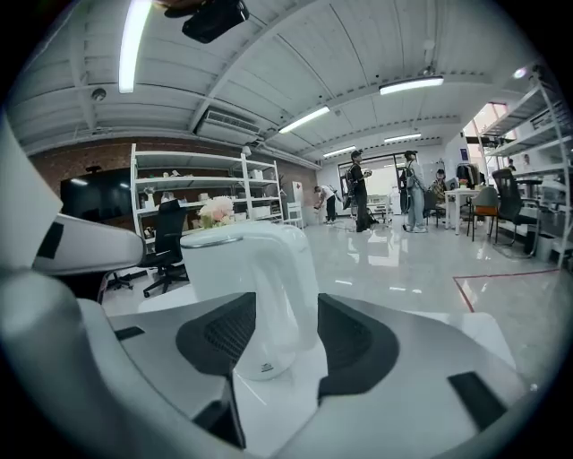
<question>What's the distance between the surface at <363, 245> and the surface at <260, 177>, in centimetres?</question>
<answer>263.8 cm</answer>
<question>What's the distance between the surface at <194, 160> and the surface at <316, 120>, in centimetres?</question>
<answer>309.2 cm</answer>
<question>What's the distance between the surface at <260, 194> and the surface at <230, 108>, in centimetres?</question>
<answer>222.9 cm</answer>
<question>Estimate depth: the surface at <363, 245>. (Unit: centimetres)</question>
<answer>213.0 cm</answer>
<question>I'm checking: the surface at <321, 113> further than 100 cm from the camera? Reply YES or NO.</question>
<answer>YES</answer>
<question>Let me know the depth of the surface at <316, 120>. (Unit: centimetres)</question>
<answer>304.0 cm</answer>
